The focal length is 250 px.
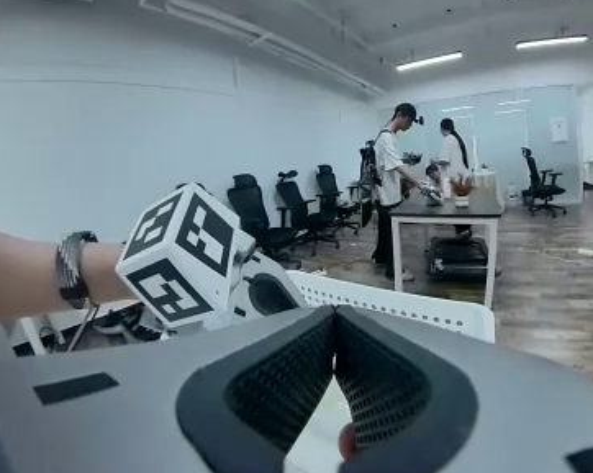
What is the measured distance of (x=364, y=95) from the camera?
470.0cm

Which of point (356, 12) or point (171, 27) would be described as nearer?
point (171, 27)

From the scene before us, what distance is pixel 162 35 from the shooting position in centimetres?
192.8

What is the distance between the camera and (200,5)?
5.285 feet

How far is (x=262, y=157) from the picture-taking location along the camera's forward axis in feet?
10.20

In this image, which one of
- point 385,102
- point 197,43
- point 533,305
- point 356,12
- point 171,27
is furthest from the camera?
point 385,102

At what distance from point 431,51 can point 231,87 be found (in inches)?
158.37

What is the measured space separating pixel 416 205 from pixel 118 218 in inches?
101.43

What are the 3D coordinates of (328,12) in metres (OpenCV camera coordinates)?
(0.370, -3.370, 2.774)

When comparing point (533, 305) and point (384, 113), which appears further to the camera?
point (384, 113)

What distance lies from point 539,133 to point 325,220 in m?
4.23

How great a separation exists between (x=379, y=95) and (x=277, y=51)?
3158 millimetres

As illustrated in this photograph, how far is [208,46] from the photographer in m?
2.30

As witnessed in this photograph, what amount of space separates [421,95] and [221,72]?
397.0cm

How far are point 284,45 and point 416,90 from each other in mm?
3328

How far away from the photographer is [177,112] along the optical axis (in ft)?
7.40

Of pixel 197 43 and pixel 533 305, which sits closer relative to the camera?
pixel 533 305

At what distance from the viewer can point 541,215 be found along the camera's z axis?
2.82 metres

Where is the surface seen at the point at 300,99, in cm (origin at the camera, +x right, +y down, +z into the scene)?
(1.2, -208.9, 341.8)

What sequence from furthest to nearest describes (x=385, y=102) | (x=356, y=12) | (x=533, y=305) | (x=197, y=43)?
(x=385, y=102), (x=356, y=12), (x=197, y=43), (x=533, y=305)

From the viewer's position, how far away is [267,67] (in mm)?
2908

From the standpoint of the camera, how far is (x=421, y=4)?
2380 millimetres

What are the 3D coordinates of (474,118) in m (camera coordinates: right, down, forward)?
(3.384, -2.147, 3.599)
